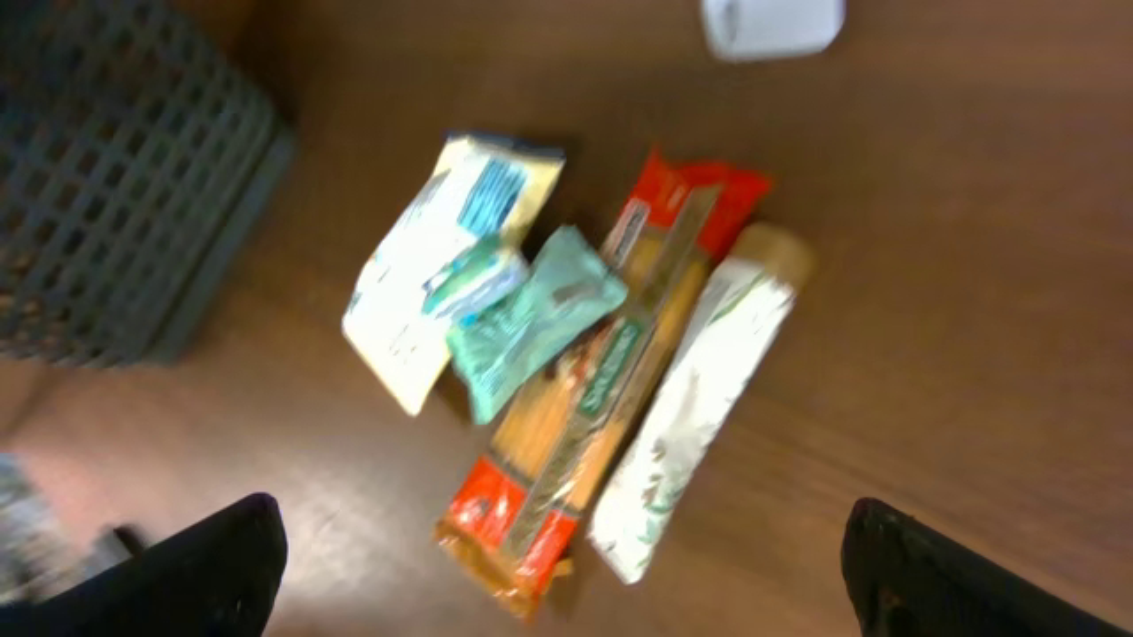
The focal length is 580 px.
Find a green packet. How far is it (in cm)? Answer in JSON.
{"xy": [572, 292], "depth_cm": 35.9}
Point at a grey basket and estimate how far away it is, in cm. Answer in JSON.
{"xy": [147, 140], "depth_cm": 54.9}
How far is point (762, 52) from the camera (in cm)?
42.5
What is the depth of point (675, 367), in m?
0.320
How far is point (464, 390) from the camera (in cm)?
45.2
